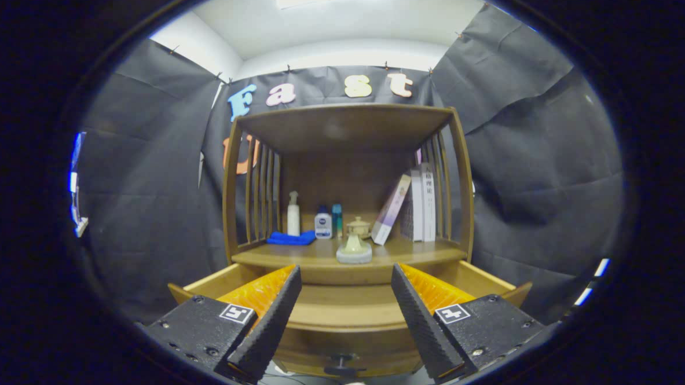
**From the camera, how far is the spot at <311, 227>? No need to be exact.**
About 703 mm.

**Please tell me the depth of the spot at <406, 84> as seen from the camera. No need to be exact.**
About 1067 mm.

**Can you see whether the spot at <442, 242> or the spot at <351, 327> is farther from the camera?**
The spot at <442, 242>.

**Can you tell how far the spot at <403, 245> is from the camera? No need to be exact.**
About 482 mm.

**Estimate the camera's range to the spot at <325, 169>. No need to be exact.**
About 717 mm.

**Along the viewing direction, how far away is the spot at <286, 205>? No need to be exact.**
About 710 mm.

